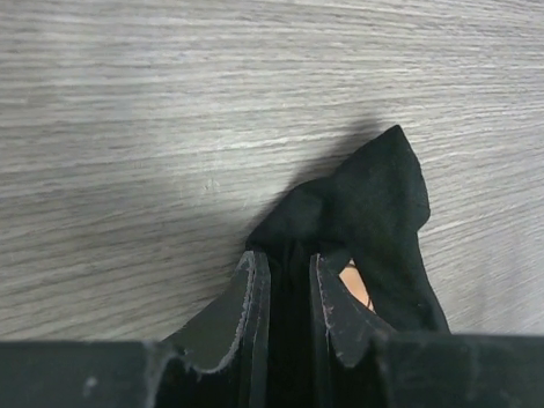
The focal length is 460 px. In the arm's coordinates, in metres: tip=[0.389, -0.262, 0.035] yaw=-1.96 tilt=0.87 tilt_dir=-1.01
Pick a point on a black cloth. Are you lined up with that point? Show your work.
Black cloth: at (364, 212)
Going straight down, the gripper lands at: (277, 261)
Gap right in the image ~ 0.039 m
Gap up in the image ~ 0.012 m
Image right, in the arm's axes = (cos(yaw), sin(yaw)) = (cos(-1.96), sin(-1.96)) = (-0.379, -0.925)
Image up, in the arm's axes = (-sin(yaw), cos(yaw)) = (0.925, -0.379)
Move = gap right * image right + gap up * image up = 0.039 * (-0.379, -0.925) + 0.012 * (0.925, -0.379) = (-0.004, -0.041) m
New position = tip + move = (0.389, -0.262) + (-0.004, -0.041) = (0.385, -0.303) m
Length of the move = sqrt((-0.004)**2 + (-0.041)**2) = 0.041 m
Lined up (within 0.02 m)? 0.041 >= 0.02, so no
